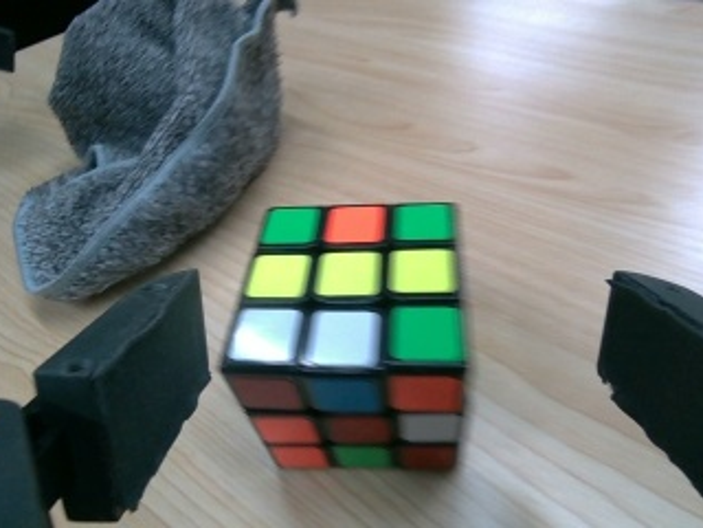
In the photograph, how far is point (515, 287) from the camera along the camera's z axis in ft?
0.60

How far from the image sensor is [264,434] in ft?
0.42

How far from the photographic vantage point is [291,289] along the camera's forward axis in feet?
0.40

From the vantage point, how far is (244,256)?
214 mm

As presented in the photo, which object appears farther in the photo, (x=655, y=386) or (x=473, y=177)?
(x=473, y=177)

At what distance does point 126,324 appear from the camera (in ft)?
0.24

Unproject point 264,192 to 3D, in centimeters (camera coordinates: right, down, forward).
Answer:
(-4.4, -3.6, 24.4)

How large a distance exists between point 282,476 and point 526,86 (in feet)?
0.84

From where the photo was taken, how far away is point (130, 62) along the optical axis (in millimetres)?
230

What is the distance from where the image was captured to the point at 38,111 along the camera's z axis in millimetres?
341

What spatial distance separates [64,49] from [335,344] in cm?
22.6

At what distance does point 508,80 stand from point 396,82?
0.07m

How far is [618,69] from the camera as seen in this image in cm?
29.0

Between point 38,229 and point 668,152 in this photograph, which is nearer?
point 38,229

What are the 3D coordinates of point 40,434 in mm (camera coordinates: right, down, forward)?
(-40, 22, 62)

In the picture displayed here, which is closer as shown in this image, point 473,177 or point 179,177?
point 179,177

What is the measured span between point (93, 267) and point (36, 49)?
1.173 ft

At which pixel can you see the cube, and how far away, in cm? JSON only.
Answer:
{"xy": [350, 331], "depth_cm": 11.0}
